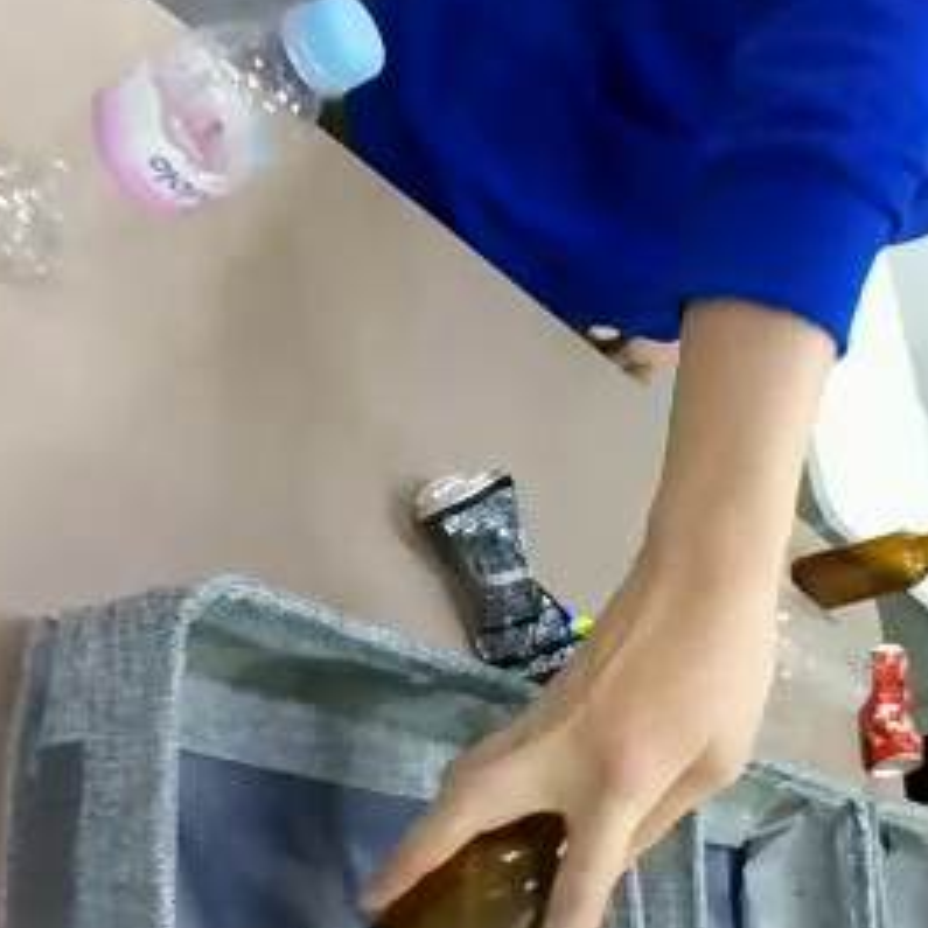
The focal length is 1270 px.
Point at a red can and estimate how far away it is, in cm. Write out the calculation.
Location: (887, 716)
Edges: (892, 646), (892, 775)
Span in the image = 775 - 646 = 129 px
Physical span ≈ 12.6 cm
Depth = focal length * physical span / span in the image = 1270 * 12.6 / 129 = 124.0 cm
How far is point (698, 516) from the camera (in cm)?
42.6
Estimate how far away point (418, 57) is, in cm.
79.0
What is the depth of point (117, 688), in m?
0.37
